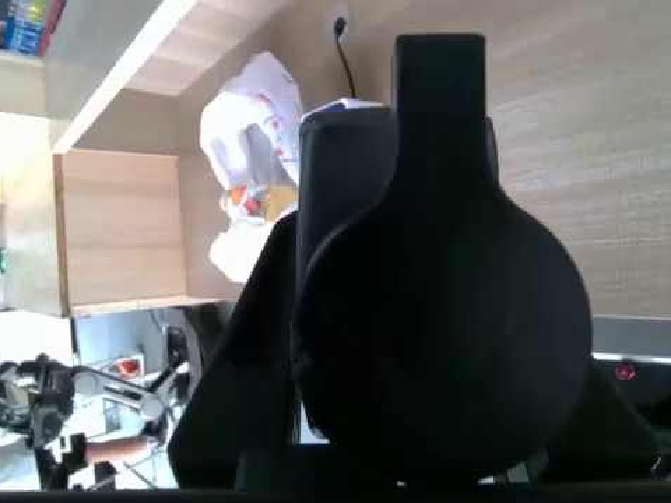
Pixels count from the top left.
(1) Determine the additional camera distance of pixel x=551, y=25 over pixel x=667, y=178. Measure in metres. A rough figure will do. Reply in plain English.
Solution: By about 0.06 metres.
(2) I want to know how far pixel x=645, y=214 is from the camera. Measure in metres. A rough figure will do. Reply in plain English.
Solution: About 0.36 metres from the camera.
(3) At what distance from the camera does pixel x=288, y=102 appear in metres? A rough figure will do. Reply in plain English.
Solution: Its depth is about 0.66 metres.
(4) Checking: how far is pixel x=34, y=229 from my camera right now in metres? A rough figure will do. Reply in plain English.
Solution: About 1.06 metres.
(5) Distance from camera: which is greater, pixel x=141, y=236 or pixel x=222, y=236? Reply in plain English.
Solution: My answer is pixel x=141, y=236.
